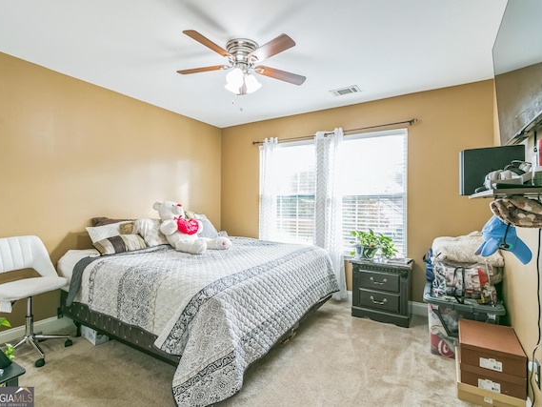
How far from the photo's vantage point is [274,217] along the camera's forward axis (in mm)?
4387

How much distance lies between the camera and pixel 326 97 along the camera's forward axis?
3.55 metres

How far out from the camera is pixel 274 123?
4414 mm

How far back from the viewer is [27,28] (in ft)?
7.30

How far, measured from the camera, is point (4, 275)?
8.62 ft

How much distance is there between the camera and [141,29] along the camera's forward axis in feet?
7.20

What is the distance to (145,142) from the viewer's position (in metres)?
3.78

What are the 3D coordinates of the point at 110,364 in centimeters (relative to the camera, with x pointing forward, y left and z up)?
(227, 126, -127)

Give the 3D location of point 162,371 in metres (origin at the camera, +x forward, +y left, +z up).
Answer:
(2.19, 0.83, -1.28)

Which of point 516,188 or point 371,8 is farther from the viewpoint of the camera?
point 371,8

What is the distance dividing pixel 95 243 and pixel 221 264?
1320mm

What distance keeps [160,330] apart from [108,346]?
1049mm

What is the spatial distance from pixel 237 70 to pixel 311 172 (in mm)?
2111

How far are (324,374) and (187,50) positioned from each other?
9.41ft

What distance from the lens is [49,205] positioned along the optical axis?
290cm

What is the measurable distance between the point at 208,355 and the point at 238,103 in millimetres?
3060

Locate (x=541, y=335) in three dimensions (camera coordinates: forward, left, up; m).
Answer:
(1.34, -1.31, -0.64)

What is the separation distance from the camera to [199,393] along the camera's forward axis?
64.2 inches

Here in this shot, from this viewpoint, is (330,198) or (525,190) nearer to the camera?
(525,190)

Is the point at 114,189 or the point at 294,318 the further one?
the point at 114,189

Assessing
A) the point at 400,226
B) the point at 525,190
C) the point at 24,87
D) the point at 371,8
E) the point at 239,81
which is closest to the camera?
the point at 525,190

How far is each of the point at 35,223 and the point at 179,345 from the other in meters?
2.12

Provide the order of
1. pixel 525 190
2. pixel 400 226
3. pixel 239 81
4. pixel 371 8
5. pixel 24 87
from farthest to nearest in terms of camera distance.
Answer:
pixel 400 226, pixel 24 87, pixel 239 81, pixel 371 8, pixel 525 190
